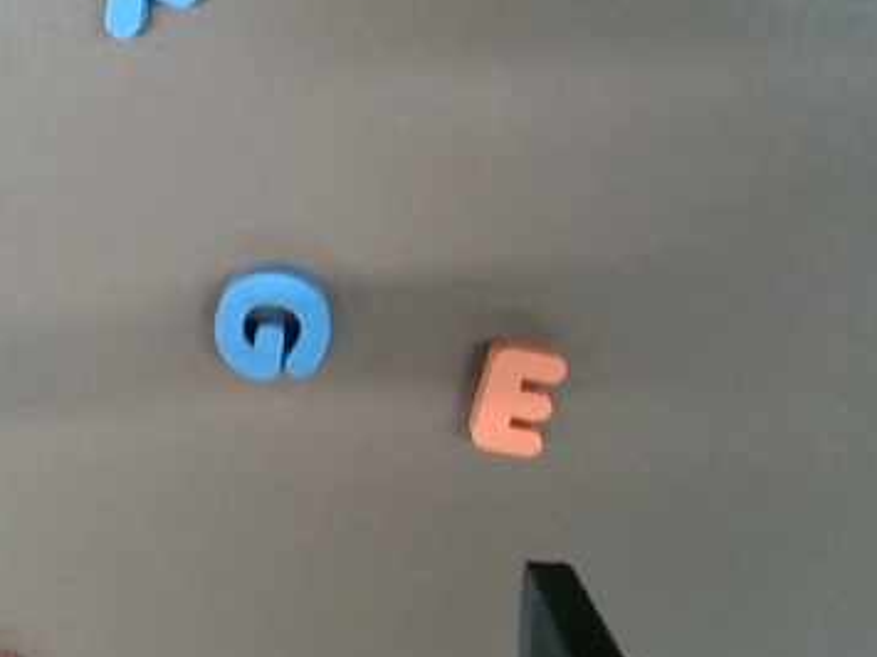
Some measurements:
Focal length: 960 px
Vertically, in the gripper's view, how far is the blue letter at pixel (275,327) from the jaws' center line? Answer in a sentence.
Looking through the wrist camera, the vertical separation between the gripper's forward line and the blue letter at pixel (275,327) is 0.031 m up.

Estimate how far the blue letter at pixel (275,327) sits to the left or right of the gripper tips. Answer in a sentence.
Measured left/right from the fingertips, the blue letter at pixel (275,327) sits 0.003 m right.

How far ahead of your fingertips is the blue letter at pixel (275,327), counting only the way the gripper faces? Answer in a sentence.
Ignoring sideways offset, the blue letter at pixel (275,327) is ahead of the fingertips along the tool axis by 0.103 m.

